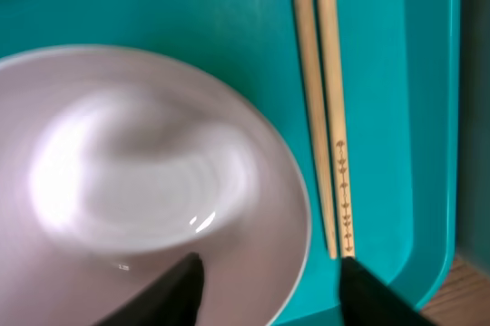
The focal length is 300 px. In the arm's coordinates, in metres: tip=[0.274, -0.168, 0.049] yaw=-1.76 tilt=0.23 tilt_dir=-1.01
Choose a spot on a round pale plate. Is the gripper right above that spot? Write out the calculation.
Round pale plate: at (48, 286)
Spot straight below the gripper: (254, 211)
Gap right in the picture ≈ -0.085 m
Gap up in the picture ≈ -0.023 m
Picture right, in the arm's axes = (cos(yaw), sin(yaw)) = (cos(-1.76), sin(-1.76)) = (-0.188, -0.982)
Picture up, in the arm's axes = (-sin(yaw), cos(yaw)) = (0.982, -0.188)
Move = gap right · picture right + gap up · picture up = -0.085 · (-0.188, -0.982) + (-0.023) · (0.982, -0.188) = (-0.007, 0.088) m
Goal = tip + move = (0.274, -0.168) + (-0.007, 0.088) = (0.267, -0.080) m
Length of the move = √((-0.007)² + 0.088²) = 0.088 m
Lined up (within 0.02 m)? 0.088 ≥ 0.02, so no
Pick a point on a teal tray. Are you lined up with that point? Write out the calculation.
Teal tray: at (230, 36)
Spot straight below the gripper: (254, 211)
Gap right in the picture ≈ -0.008 m
Gap up in the picture ≈ 0.074 m
Picture right, in the arm's axes = (cos(yaw), sin(yaw)) = (cos(-1.76), sin(-1.76)) = (-0.188, -0.982)
Picture up, in the arm's axes = (-sin(yaw), cos(yaw)) = (0.982, -0.188)
Move = gap right · picture right + gap up · picture up = -0.008 · (-0.188, -0.982) + 0.074 · (0.982, -0.188) = (0.074, -0.006) m
Goal = tip + move = (0.274, -0.168) + (0.074, -0.006) = (0.348, -0.174) m
Length of the move = √(0.074² + (-0.006)²) = 0.074 m
Lined up (within 0.02 m)? 0.074 ≥ 0.02, so no
